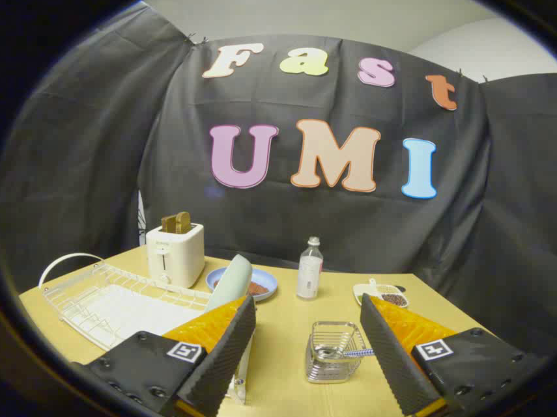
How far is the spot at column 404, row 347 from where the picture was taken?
Roughly 2.3 inches from the viewpoint.
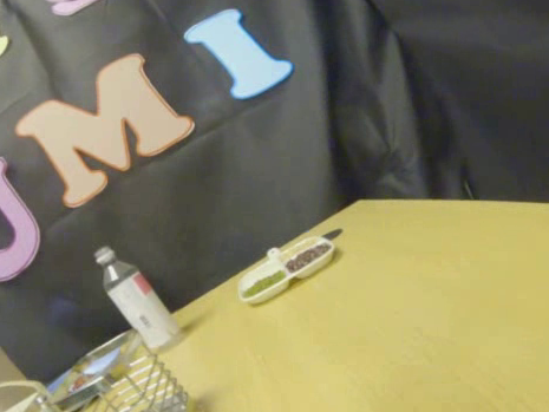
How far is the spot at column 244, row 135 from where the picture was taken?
Roughly 36.1 inches from the viewpoint.
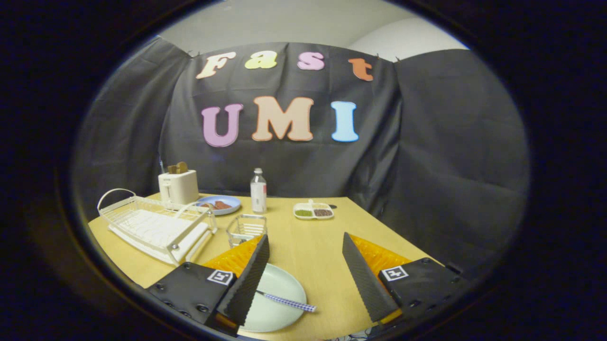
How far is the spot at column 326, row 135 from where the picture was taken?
Roughly 36.4 inches from the viewpoint.
